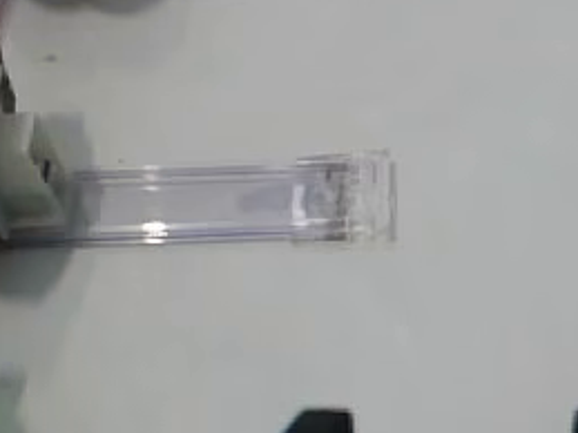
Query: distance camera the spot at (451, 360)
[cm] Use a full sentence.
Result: In this image, the depth of the spot at (451, 360) is roughly 36.5 cm.
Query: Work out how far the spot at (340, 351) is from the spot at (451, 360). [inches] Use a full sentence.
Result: Between the spot at (340, 351) and the spot at (451, 360), the distance is 1.5 in.
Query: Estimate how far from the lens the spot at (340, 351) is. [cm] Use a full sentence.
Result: The spot at (340, 351) appears at a camera distance of 37.2 cm.
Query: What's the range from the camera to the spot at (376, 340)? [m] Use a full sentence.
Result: Looking through the camera, the spot at (376, 340) is about 0.373 m away.
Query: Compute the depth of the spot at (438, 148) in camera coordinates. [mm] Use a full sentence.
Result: The spot at (438, 148) has a depth from the camera of 425 mm.
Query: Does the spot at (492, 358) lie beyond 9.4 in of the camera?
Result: yes
